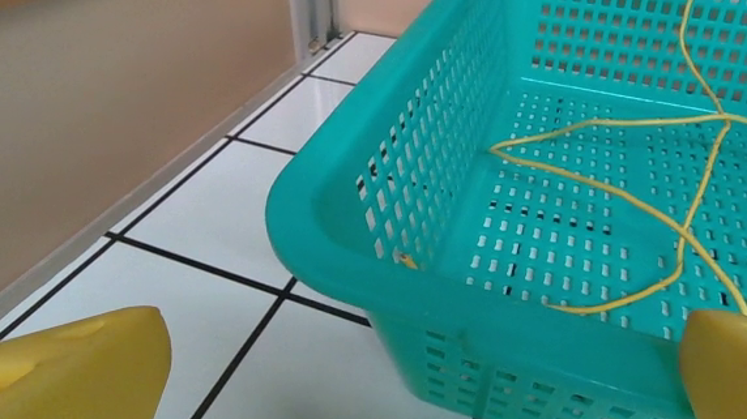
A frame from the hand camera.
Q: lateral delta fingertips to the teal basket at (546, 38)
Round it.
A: 4 inches right
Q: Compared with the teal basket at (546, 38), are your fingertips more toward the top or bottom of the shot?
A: bottom
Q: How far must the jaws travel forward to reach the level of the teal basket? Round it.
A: 13 inches
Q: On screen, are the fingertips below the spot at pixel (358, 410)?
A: no
